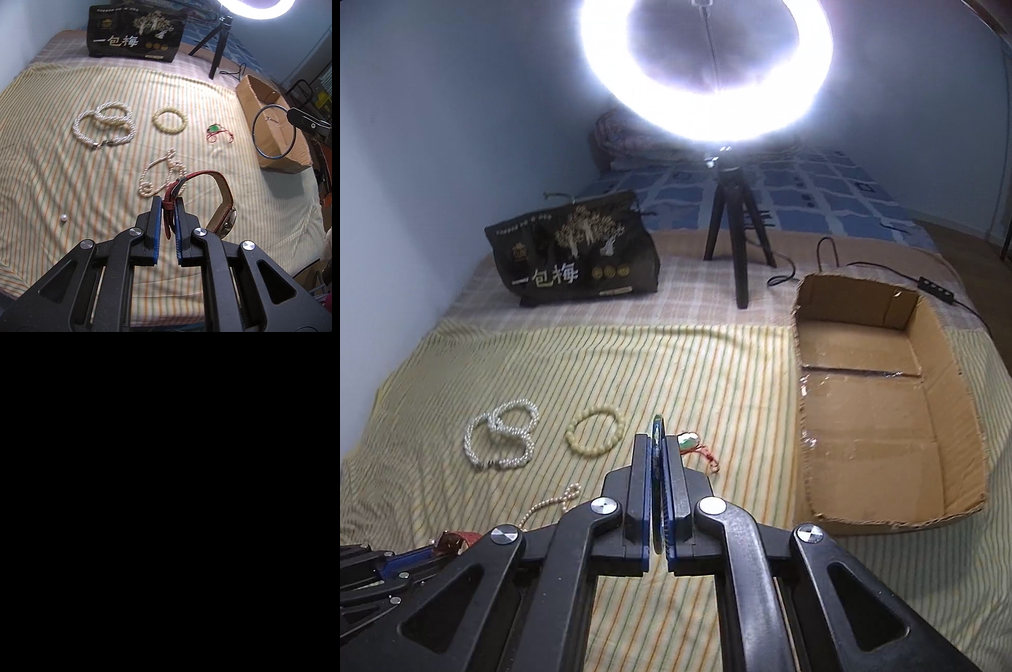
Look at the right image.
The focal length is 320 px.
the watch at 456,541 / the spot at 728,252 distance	51.6 cm
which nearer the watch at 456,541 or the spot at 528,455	The watch at 456,541
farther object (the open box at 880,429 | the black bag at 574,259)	The black bag
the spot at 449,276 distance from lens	52.8 cm
